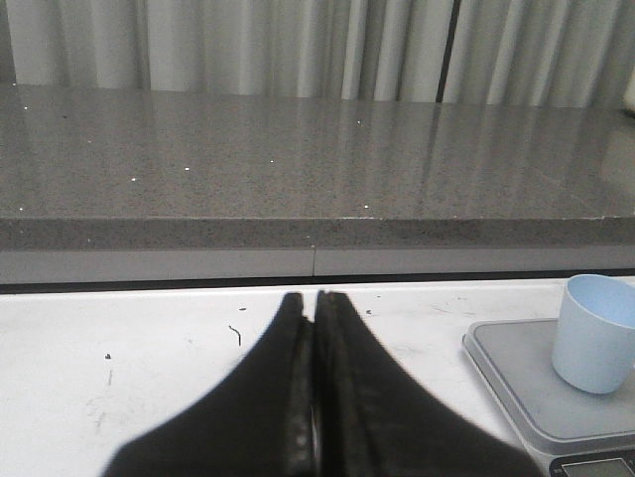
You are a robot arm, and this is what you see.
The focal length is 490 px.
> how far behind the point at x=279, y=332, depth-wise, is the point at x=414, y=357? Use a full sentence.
Measured from the camera, the point at x=414, y=357 sits behind the point at x=279, y=332 by 41 cm.
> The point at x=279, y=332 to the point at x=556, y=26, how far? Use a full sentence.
Measured point to point, the point at x=279, y=332 and the point at x=556, y=26 are 129 cm apart.
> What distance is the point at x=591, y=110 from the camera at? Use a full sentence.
From the lens, the point at x=591, y=110 is about 123 cm away.
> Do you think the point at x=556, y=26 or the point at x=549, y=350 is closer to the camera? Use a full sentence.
Looking at the point at x=556, y=26 and the point at x=549, y=350, what sits nearer the lens is the point at x=549, y=350.
